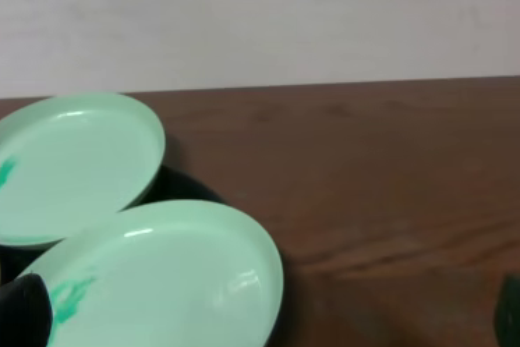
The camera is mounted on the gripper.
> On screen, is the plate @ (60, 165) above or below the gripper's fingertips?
above
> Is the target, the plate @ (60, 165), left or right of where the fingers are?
left
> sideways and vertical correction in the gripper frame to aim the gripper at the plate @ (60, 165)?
193 mm left and 117 mm down
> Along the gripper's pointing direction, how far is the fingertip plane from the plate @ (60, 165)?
303 mm
